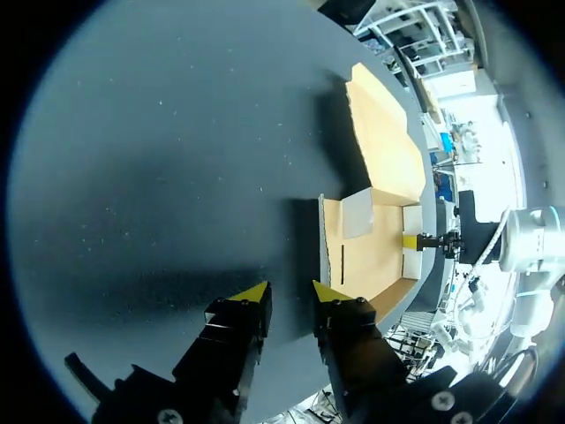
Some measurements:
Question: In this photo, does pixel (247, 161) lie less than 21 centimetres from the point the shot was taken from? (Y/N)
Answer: Y.

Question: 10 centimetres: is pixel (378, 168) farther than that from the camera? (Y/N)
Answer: Y.

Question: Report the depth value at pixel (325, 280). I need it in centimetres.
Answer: In this image, the depth of pixel (325, 280) is roughly 17.4 centimetres.

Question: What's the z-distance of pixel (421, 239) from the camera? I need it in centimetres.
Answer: The estimated depth of pixel (421, 239) from the camera is 26.4 centimetres.

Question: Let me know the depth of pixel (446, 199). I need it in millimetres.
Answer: The estimated depth of pixel (446, 199) from the camera is 2749 millimetres.

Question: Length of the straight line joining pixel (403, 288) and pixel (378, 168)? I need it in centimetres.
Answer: Pixel (378, 168) lies at a distance from pixel (403, 288) of about 21.1 centimetres.

